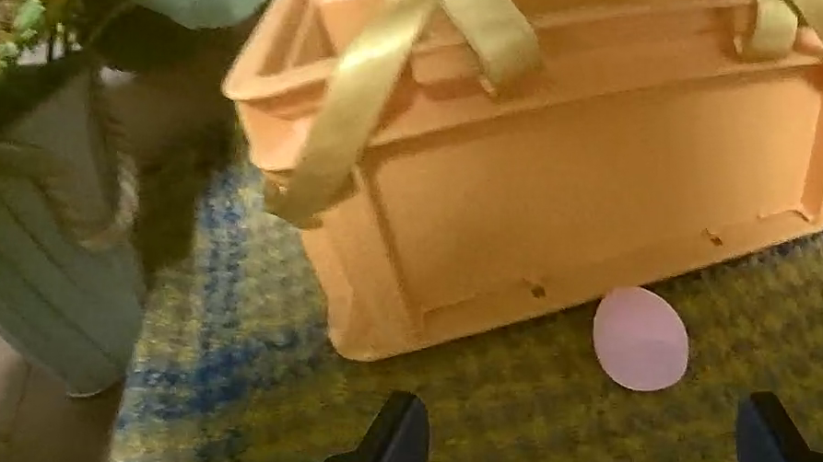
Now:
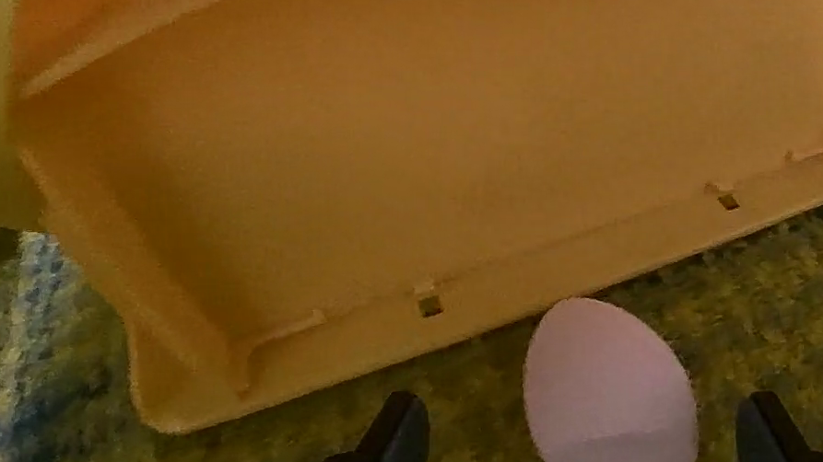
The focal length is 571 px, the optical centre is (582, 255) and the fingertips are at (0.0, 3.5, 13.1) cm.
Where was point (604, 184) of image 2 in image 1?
[641, 226]
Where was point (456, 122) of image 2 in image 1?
[566, 188]
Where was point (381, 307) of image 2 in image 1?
[508, 291]
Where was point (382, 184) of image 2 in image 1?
[523, 217]
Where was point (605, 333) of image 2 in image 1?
[641, 308]
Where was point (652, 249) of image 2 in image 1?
[669, 265]
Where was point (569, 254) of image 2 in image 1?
[620, 266]
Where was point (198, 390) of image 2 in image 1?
[382, 336]
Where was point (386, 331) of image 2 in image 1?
[509, 305]
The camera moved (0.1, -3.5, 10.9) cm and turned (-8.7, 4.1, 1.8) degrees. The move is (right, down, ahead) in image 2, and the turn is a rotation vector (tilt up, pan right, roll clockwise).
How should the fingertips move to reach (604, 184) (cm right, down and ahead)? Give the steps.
Same point in image 1: (641, 226)
Lens distortion: small
Corrected for the turn = (641, 226) rotated by (8.7, -4.1, -1.8) degrees = (598, 137)
Disparity in y = 137 - 184 = -47 px
Pixels from centre = 137 - 255 = -118 px
Depth = (focal length · move down - pixels from centre · move ahead) / disparity = (571 · (-3.5) - (-118) · 10.9) / (-47) = (-1998.5 - (-1286.2)) / (-47) = -712.3 / (-47) = 15.2 cm
Right of the camera = (x - centre x) · depth / focal length = (604 - 582) · 15.2 / 571 = 0.6 cm
Down from the camera = (y - centre y) · depth / focal length = (184 - 255) · 15.2 / 571 = -1.9 cm
From the fingertips = (right, down, depth) - fingertips = (0.6, -1.9, 15.2) - (0.0, 3.5, 13.1) = (0.6, -5.4, 2.1) cm
If I closed now, would that point be between the fingertips? no
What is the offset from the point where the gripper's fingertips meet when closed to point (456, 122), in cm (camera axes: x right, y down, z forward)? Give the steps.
Same point in image 1: (566, 188)
Lens distortion: small
Corrected for the turn = (566, 188) rotated by (8.7, -4.1, -1.8) degrees = (520, 98)
Disparity in x = 520 - 456 = 64 px
Pixels from centre = 520 - 582 = -62 px
Depth = (focal length · move right - pixels from centre · move ahead) / disparity = (571 · 0.1 - (-62) · 10.9) / 64 = (57.1 - (-675.8)) / 64 = 732.9 / 64 = 11.5 cm
Right of the camera = (x - centre x) · depth / focal length = (456 - 582) · 11.5 / 571 = -2.5 cm
Down from the camera = (y - centre y) · depth / focal length = (122 - 255) · 11.5 / 571 = -2.7 cm
From the fingertips = (right, down, depth) - fingertips = (-2.5, -2.7, 11.5) - (0.0, 3.5, 13.1) = (-2.5, -6.2, -1.6) cm
If I closed now, would that point be between the fingertips? no
